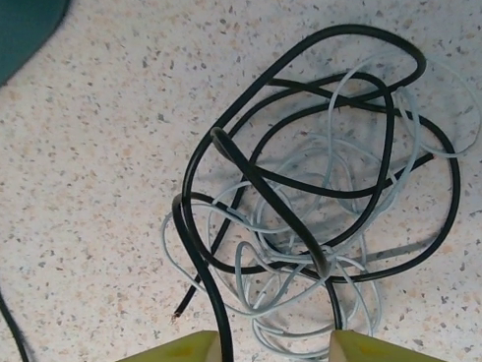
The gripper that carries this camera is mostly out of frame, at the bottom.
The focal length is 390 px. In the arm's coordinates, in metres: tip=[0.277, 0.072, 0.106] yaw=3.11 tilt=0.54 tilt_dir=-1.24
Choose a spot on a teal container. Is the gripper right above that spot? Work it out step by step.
Teal container: at (8, 9)
Spot straight below the gripper: (313, 291)
Gap right in the image ≈ -0.137 m
Gap up in the image ≈ 0.134 m
Image right, in the arm's axes = (cos(yaw), sin(yaw)) = (cos(3.11), sin(3.11)) = (-1.000, 0.032)
Image up, in the arm's axes = (-sin(yaw), cos(yaw)) = (-0.032, -1.000)
Move = gap right × image right + gap up × image up = -0.137 × (-1.000, 0.032) + 0.134 × (-0.032, -1.000) = (0.133, -0.138) m
New position = tip + move = (0.277, 0.072) + (0.133, -0.138) = (0.410, -0.066) m
Length of the move = √(0.133² + (-0.138)²) = 0.192 m
Lined up (within 0.02 m)? 0.192 ≥ 0.02, so no
